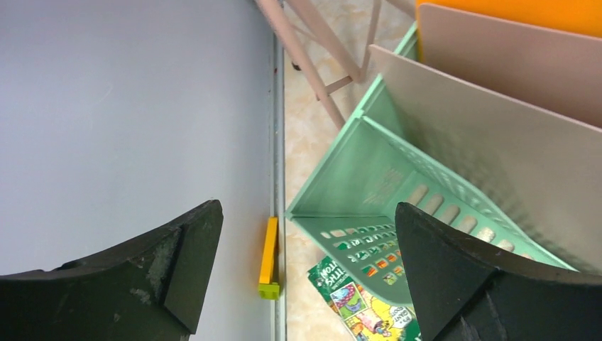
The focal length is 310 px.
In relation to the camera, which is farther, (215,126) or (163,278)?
(215,126)

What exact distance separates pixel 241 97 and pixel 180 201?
0.229 m

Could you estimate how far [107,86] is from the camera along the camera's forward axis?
0.332m

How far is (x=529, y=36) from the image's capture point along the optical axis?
0.128 m

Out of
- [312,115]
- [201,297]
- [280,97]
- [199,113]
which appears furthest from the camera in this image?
[280,97]

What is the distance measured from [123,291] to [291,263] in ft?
1.478

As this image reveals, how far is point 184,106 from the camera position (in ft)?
1.411

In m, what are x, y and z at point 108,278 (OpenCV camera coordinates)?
(-0.043, 0.023, 0.066)

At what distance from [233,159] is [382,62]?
1.284 feet

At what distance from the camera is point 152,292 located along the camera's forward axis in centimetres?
8.4

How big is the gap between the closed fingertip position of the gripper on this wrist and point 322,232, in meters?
0.068

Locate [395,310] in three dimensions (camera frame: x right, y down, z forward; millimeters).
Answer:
(113, 177, 388)

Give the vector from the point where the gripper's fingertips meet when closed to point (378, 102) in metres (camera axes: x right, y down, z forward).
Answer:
(0.047, -0.064, 0.052)

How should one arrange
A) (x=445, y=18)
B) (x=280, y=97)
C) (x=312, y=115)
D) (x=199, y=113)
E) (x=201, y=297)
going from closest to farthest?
1. (x=201, y=297)
2. (x=445, y=18)
3. (x=199, y=113)
4. (x=312, y=115)
5. (x=280, y=97)

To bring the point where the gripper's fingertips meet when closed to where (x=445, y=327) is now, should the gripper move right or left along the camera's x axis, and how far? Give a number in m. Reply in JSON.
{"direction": "right", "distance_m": 0.043}

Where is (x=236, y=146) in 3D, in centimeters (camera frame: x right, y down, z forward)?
(-11.9, -4.1, 52.8)

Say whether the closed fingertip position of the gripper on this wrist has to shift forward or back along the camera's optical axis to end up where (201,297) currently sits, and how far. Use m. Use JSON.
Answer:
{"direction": "back", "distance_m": 0.026}

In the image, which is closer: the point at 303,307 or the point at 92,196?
the point at 92,196

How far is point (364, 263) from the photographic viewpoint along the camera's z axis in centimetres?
20.5

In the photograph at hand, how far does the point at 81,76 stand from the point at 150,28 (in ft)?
0.394

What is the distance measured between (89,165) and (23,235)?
3.22 inches

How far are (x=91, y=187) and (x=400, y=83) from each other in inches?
12.18

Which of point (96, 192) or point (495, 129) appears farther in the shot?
point (96, 192)

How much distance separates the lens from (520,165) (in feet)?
0.562

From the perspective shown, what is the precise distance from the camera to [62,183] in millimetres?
285

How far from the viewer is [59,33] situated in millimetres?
294

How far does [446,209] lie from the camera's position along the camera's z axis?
15.90 inches
